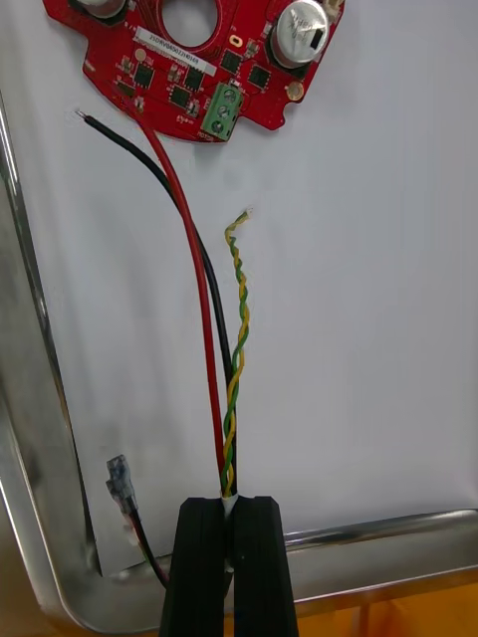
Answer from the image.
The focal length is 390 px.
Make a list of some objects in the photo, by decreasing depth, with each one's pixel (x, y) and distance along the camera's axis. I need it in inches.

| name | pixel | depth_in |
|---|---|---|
| white paper sheet | [358, 401] | 7.3 |
| silver metal tray | [42, 492] | 6.0 |
| red circuit board | [134, 59] | 5.1 |

